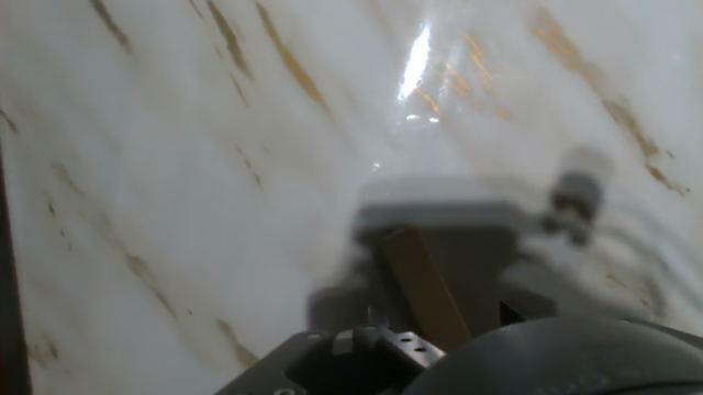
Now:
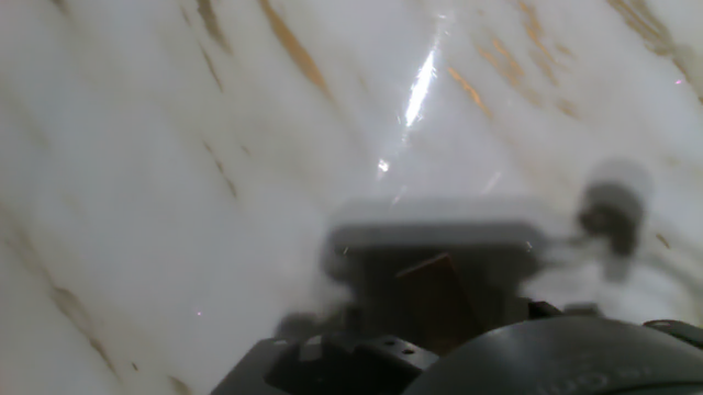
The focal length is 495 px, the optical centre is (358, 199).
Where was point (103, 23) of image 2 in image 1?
[157, 59]
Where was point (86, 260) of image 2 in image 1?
[151, 235]
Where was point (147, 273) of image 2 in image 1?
[197, 244]
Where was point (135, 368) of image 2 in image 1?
[191, 313]
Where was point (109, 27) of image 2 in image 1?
[161, 62]
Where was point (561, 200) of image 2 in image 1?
[501, 181]
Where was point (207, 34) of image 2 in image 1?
[234, 65]
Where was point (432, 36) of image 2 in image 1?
[401, 62]
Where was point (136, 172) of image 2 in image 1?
[186, 169]
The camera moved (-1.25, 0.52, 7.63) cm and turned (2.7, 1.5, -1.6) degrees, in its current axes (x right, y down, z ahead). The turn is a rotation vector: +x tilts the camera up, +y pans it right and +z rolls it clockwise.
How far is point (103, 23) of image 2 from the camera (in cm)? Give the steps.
In image 1: (157, 59)
Lens distortion: small
Corrected for the turn = (157, 59) rotated by (-2.7, -1.5, 1.6) degrees = (148, 77)
Disparity in y = 77 - 23 = 54 px
Pixels from centre = 77 - 199 = -122 px
Depth = (focal length · move down - pixels from centre · move ahead) / disparity = (495 · 0.52 - (-122) · 7.63) / 54 = (257.4 - (-930.86)) / 54 = 1188.26 / 54 = 22.0 cm
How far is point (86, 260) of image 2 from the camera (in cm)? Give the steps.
In image 1: (151, 235)
Lens distortion: small
Corrected for the turn = (151, 235) rotated by (-2.7, -1.5, 1.6) degrees = (133, 253)
Disparity in x = 133 - 86 = 47 px
Pixels from centre = 133 - 358 = -225 px
Depth = (focal length · move right - pixels from centre · move ahead) / disparity = (495 · (-1.25) - (-225) · 7.63) / 47 = (-618.75 - (-1716.75)) / 47 = 1098 / 47 = 23.4 cm
